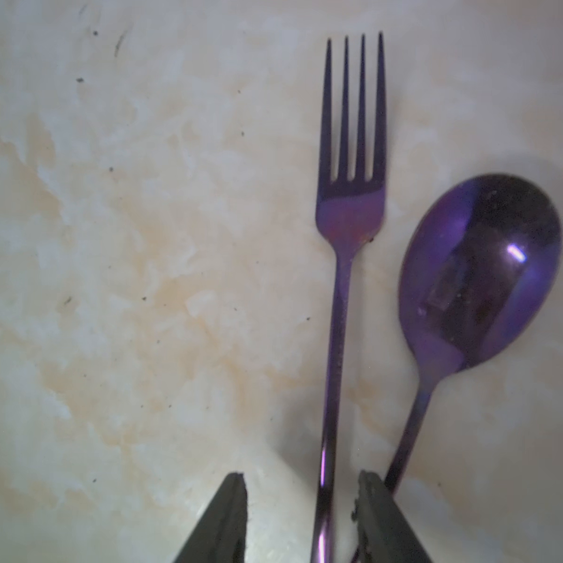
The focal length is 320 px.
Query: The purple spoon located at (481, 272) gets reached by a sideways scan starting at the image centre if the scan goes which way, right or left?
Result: right
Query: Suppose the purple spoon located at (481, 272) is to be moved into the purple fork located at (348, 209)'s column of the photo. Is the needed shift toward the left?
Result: yes
